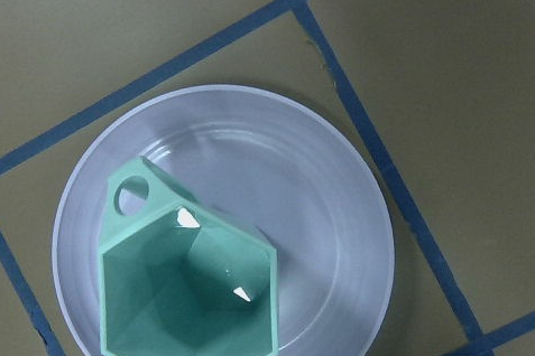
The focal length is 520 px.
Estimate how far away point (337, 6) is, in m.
0.31
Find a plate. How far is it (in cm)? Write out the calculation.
Location: (259, 159)
Endpoints: (52, 256), (393, 256)
Span in pixels = 393 - 52 = 341 px
Physical span ~ 19.8 cm
Distance = focal length * physical span / span in pixels = 520 * 19.8 / 341 = 30.2 cm
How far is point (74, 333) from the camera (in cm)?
30.8
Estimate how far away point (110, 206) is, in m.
0.23
